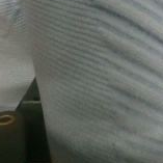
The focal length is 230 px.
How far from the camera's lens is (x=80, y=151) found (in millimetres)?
68

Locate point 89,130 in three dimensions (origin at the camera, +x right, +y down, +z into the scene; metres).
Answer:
(0.002, 0.014, 0.065)

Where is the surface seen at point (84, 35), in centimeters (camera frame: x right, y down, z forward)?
(0.1, -1.2, 6.1)

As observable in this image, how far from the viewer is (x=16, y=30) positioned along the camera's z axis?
0.089m

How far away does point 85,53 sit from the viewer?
0.202ft

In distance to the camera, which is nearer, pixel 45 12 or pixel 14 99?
pixel 45 12

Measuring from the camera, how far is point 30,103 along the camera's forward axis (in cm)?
7.8

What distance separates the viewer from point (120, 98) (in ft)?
0.201

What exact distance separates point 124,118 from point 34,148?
0.120 feet

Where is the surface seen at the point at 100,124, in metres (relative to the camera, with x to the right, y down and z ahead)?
(0.005, 0.012, 0.064)

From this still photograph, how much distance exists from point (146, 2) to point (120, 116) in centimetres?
3.1

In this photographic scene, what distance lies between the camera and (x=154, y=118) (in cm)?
6.2

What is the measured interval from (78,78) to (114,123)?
0.016 metres

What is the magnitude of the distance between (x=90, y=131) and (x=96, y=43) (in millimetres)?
25

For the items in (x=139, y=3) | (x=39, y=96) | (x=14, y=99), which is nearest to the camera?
(x=139, y=3)

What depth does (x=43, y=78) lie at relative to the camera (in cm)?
7.2

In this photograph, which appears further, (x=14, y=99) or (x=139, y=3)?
(x=14, y=99)

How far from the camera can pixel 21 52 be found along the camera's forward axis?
96mm

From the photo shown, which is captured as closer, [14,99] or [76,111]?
[76,111]

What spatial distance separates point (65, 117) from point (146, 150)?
2.5 centimetres

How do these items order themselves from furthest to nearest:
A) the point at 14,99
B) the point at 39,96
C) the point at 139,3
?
the point at 14,99 → the point at 39,96 → the point at 139,3

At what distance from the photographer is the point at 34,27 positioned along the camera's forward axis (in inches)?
2.70
